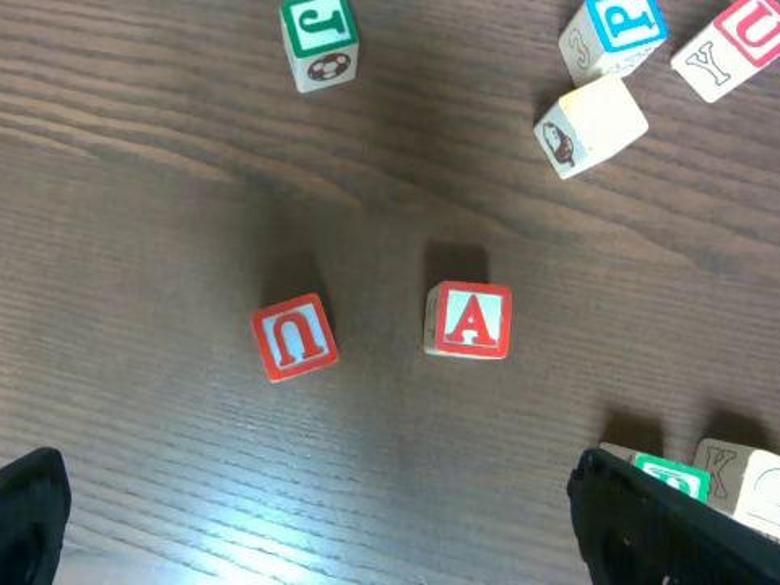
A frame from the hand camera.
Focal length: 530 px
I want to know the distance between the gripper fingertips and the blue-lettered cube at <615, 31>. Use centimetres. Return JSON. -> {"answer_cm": 24.4}
